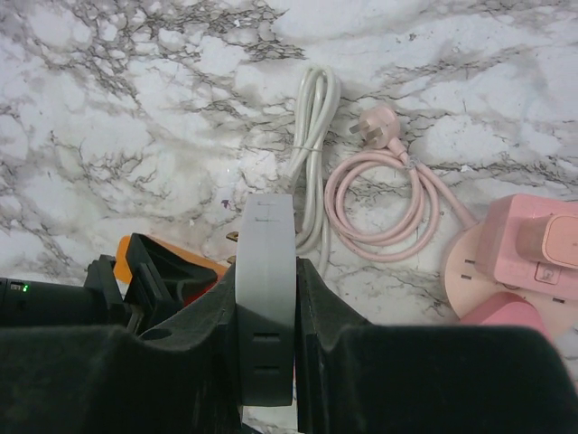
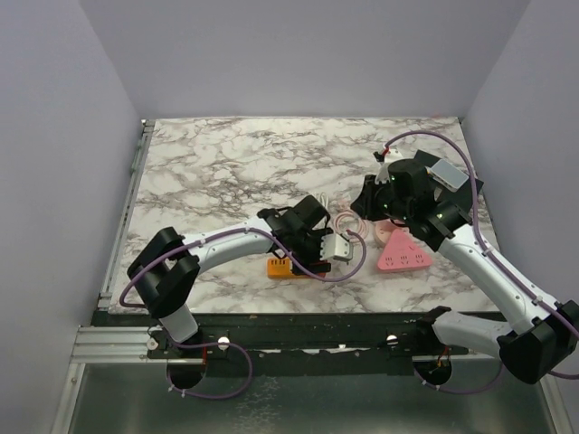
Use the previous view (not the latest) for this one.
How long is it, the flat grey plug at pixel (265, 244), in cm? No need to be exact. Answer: about 7cm
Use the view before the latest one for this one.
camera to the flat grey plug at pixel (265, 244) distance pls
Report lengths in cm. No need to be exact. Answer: about 10cm
